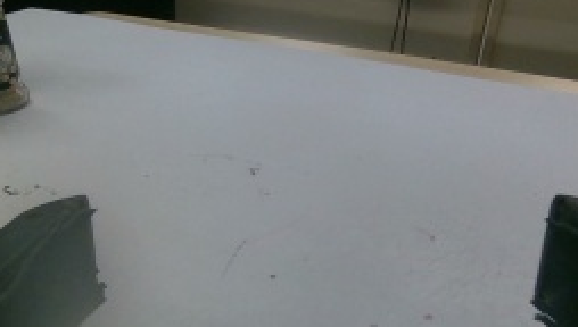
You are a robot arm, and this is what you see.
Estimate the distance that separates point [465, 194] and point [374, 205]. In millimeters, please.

about 51mm

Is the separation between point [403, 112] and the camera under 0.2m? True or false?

false

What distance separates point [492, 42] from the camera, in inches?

about 57.0in

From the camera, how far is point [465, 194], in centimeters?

about 26.3cm

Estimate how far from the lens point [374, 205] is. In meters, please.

about 0.252m

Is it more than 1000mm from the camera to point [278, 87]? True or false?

false

